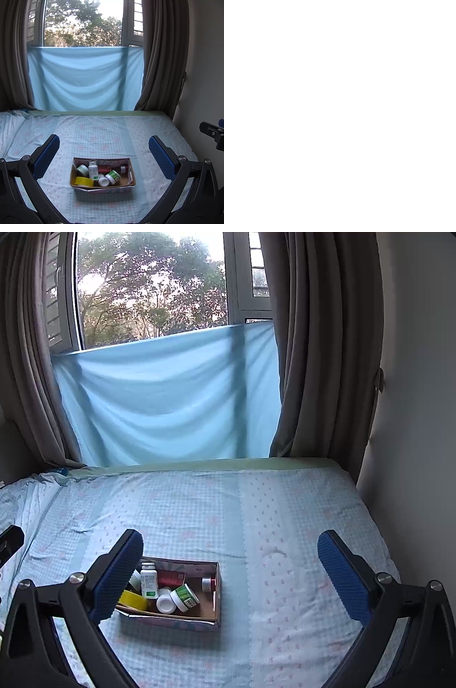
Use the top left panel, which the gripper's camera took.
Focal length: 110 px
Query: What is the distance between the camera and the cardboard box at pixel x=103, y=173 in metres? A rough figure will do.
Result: 0.53 m
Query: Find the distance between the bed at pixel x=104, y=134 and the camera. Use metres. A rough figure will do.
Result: 0.79 m
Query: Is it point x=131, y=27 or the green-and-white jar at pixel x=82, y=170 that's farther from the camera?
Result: Point x=131, y=27
